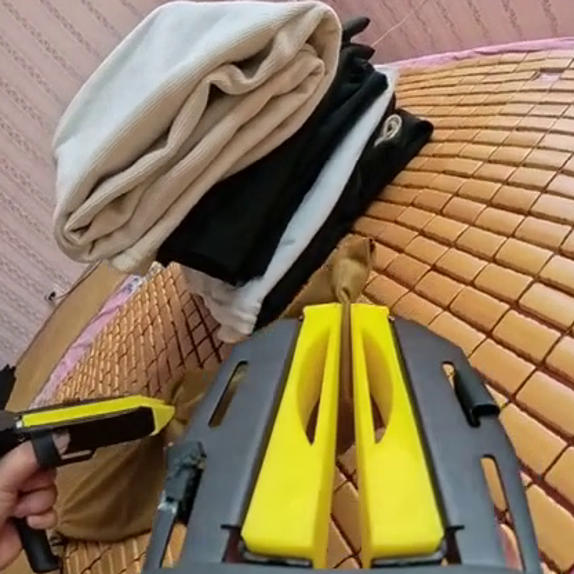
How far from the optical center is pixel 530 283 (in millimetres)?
263

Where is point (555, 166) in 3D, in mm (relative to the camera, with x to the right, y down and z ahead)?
(261, -124, 314)

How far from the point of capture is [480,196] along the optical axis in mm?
362

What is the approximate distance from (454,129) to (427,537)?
540mm

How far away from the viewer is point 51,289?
1.879 m

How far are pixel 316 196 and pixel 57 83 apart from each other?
1812mm

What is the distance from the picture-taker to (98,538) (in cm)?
39.7

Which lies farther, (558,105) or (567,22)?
(567,22)

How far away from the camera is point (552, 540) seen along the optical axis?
0.148 meters

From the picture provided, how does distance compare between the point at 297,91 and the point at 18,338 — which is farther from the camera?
the point at 18,338

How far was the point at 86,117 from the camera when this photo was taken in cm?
47.8

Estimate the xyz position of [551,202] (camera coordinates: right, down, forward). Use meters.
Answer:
(0.236, -0.081, 0.294)

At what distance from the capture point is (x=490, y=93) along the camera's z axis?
0.476 m

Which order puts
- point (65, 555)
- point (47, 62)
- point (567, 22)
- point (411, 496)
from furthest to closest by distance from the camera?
point (47, 62) > point (567, 22) > point (65, 555) > point (411, 496)

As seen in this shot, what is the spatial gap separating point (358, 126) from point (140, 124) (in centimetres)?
28.2

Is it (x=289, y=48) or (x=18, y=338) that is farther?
(x=18, y=338)

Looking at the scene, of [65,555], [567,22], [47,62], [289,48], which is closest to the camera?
[289,48]

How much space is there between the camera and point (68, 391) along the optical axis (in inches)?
35.94

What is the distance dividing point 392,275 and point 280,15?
27.4 cm

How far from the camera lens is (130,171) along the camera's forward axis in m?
0.331

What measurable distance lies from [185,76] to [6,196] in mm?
1884

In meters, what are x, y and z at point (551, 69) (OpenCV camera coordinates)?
(0.358, -0.315, 0.414)

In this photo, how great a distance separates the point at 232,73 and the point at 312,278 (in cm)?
25.2
